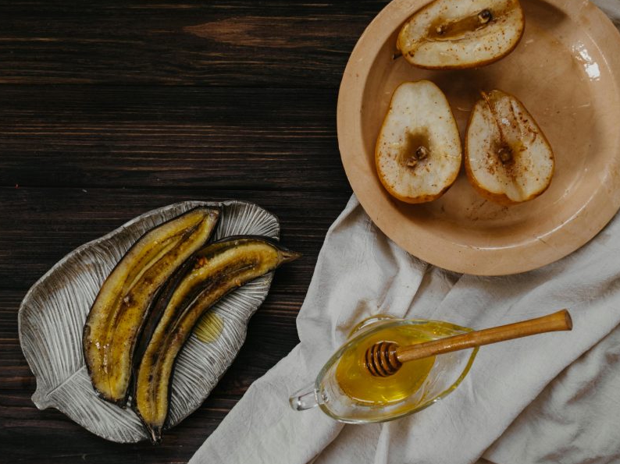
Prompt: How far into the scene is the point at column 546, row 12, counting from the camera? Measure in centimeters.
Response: 60.5 centimeters

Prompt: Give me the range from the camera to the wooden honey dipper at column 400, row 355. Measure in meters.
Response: 0.545 meters

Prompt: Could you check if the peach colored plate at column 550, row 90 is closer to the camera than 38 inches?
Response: yes

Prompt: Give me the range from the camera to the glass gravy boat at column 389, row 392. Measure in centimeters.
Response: 59.2 centimeters

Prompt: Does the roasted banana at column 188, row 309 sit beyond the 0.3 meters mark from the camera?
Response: yes

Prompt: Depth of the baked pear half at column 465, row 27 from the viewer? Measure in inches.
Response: 23.3 inches

